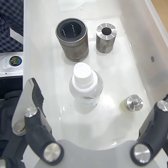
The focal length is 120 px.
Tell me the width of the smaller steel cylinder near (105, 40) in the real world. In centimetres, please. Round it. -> 4 cm
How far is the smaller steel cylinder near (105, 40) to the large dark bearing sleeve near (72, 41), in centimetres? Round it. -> 6 cm
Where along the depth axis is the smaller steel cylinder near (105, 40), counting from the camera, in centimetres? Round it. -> 22 cm
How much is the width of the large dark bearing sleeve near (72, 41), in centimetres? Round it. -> 5 cm
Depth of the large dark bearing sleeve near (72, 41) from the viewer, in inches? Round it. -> 7 in
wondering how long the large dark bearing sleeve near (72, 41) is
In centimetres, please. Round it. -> 8 cm
